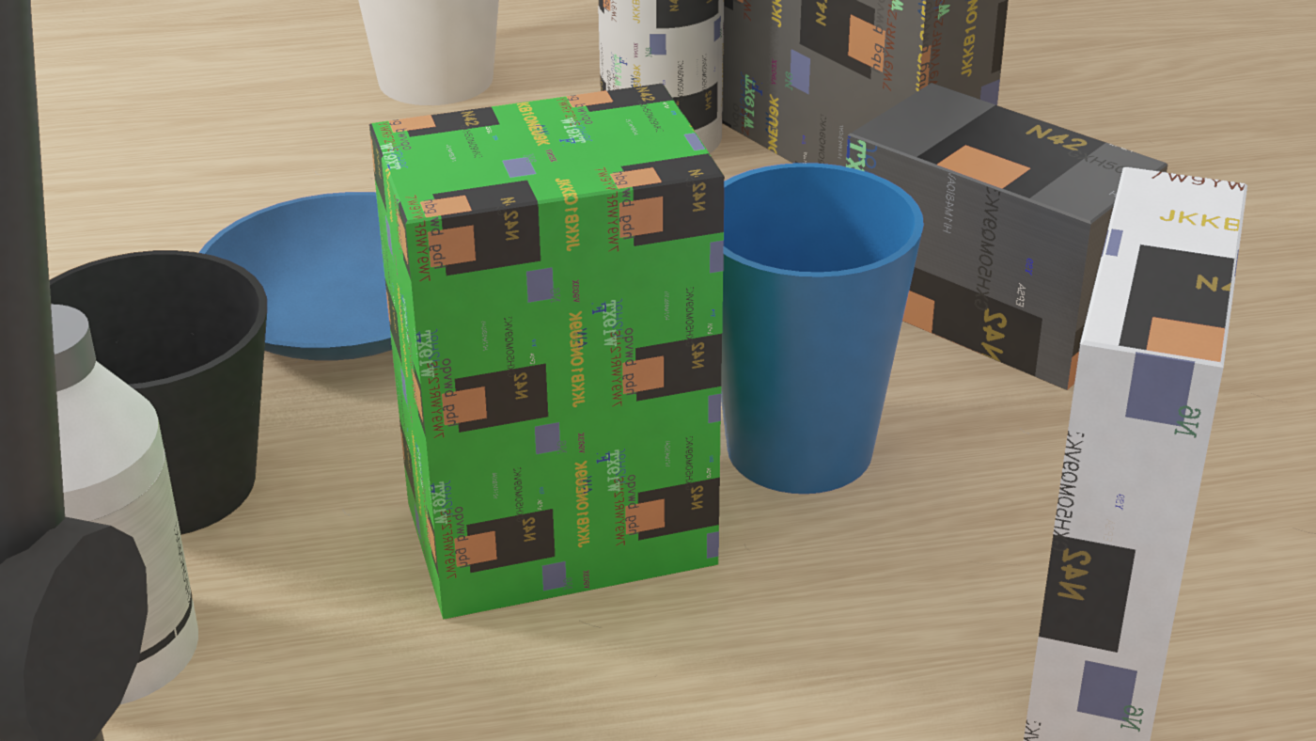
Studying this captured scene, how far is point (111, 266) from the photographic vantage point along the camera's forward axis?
0.716 metres

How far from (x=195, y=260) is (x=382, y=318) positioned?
4.40 inches

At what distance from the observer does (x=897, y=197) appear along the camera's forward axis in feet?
2.289

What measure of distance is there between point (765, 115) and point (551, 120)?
323 millimetres

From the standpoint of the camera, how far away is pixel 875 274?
2.154 feet

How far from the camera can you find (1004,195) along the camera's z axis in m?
0.748

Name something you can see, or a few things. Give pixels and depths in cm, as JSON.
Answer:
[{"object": "cup", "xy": [811, 323], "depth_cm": 66.4}]

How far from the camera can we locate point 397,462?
737 mm

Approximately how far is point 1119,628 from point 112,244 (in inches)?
20.97

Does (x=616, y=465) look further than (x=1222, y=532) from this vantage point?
No

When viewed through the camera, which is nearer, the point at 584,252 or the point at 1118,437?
the point at 1118,437

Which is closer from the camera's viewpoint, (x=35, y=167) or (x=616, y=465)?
(x=35, y=167)

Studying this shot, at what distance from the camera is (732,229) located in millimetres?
712

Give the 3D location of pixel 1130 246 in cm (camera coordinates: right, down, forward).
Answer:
(12.3, -3.2, 50.0)

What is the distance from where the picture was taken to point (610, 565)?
2.200 feet

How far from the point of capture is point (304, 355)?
2.510 ft

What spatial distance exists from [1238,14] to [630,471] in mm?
582

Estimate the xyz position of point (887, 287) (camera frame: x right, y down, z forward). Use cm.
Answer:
(8.0, -2.9, 66.5)
